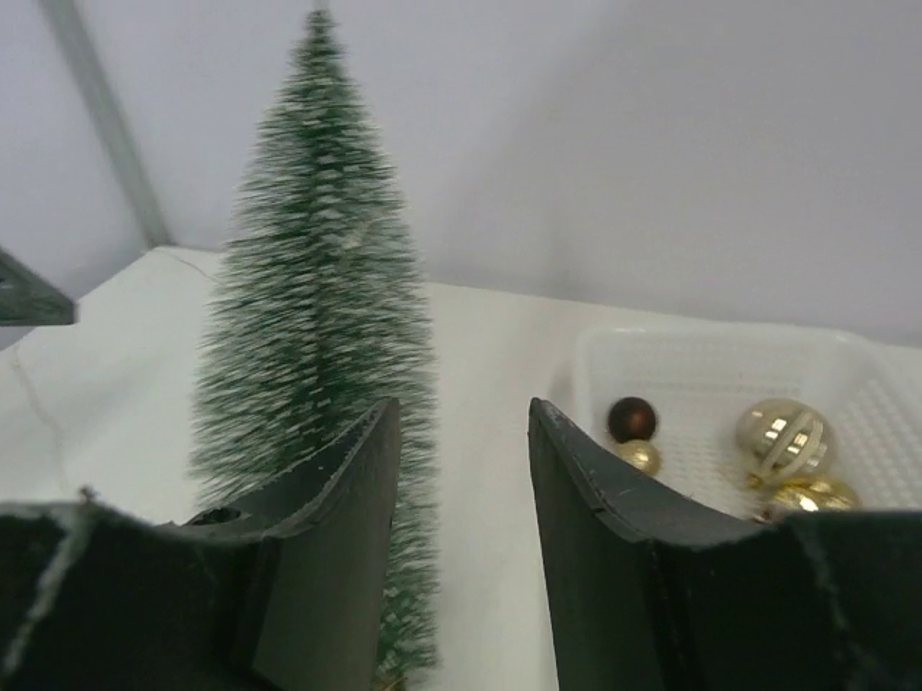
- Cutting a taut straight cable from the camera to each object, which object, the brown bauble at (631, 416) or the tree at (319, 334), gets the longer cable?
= the brown bauble
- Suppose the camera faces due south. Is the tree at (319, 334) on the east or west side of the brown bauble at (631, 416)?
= east
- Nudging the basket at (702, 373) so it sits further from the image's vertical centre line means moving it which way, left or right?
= right
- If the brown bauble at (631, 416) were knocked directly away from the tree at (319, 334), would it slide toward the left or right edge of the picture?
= right
